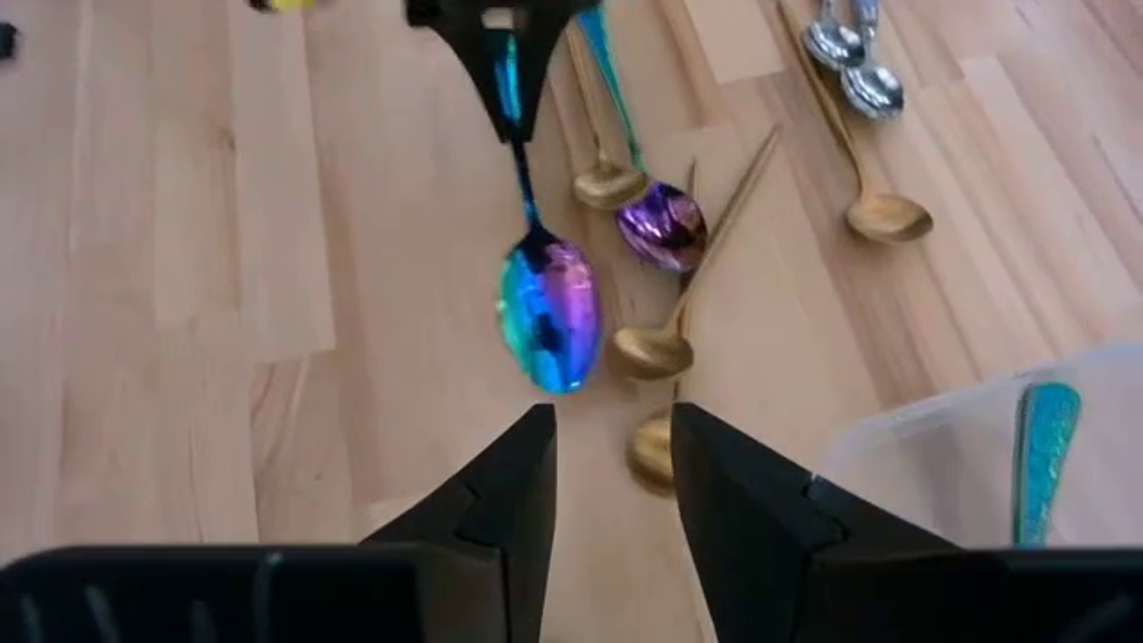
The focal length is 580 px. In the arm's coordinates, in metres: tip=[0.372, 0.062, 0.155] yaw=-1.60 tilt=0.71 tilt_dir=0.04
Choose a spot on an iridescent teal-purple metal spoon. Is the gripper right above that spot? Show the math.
Iridescent teal-purple metal spoon: at (547, 313)
Where the gripper would land: (611, 492)
Error right in the image ≈ -0.028 m
Error up in the image ≈ 0.076 m
Image right, in the arm's axes = (cos(yaw), sin(yaw)) = (cos(-1.60), sin(-1.60)) = (-0.029, -1.000)
Image up, in the arm's axes = (-sin(yaw), cos(yaw)) = (1.000, -0.029)
Move = error right × image right + error up × image up = -0.028 × (-0.029, -1.000) + 0.076 × (1.000, -0.029) = (0.077, 0.026) m
New position = tip + move = (0.372, 0.062) + (0.077, 0.026) = (0.449, 0.088) m
Distance to move = √(0.077² + 0.026²) = 0.081 m
Lined up (within 0.02 m)? 0.081 ≥ 0.02, so no
